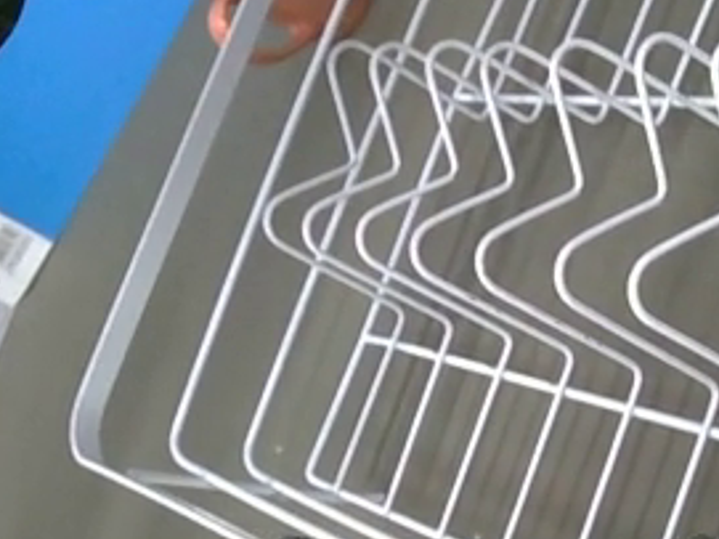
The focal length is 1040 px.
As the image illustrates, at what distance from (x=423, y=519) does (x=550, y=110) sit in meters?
0.172

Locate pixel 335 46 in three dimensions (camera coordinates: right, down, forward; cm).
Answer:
(-0.9, -10.2, 51.0)

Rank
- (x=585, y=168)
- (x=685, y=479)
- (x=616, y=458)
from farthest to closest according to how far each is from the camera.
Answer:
(x=585, y=168)
(x=616, y=458)
(x=685, y=479)

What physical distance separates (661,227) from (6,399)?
0.473 metres

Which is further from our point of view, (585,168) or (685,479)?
(585,168)

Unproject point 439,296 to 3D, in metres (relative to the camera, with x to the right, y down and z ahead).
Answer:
(0.032, 0.011, 0.413)

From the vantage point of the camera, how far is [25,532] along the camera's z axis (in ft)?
2.007

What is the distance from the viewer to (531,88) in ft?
1.369

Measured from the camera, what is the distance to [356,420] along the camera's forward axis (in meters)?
0.439

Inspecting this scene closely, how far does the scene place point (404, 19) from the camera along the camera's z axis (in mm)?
530

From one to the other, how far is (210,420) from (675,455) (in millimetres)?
262

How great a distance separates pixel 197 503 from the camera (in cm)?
50.2

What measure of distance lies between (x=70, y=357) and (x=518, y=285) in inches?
13.41

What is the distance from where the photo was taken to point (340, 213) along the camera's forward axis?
471 mm

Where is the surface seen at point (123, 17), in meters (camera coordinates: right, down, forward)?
(-0.143, -0.154, 0.705)

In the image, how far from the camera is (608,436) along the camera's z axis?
344 millimetres

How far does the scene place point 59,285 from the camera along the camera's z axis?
2.279 feet

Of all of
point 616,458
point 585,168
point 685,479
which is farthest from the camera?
point 585,168

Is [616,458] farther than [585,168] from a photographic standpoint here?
No

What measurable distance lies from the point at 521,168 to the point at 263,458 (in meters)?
0.176

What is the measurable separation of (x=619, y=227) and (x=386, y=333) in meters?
0.116

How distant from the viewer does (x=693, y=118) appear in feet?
1.218
